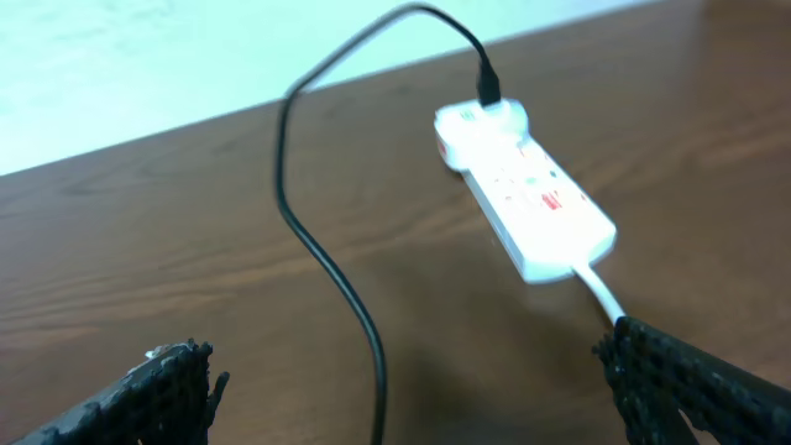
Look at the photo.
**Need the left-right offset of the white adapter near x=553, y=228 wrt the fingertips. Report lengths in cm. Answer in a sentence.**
Centering the tool tip on the white adapter near x=553, y=228 calls for a sideways translation of 10.0 centimeters right.

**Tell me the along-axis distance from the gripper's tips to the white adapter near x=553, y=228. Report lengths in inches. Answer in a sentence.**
Only counting the approach direction, the white adapter near x=553, y=228 is forward of the fingertip plane by 6.1 inches.

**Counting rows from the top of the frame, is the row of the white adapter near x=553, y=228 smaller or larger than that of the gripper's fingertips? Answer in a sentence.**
The row number is smaller for the white adapter near x=553, y=228.

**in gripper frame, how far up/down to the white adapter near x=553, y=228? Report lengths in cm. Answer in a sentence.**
For the arm to point straight at the white adapter near x=553, y=228, its up/down shift in the gripper frame is 3.8 centimeters down.

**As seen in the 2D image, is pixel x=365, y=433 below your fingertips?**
Yes.

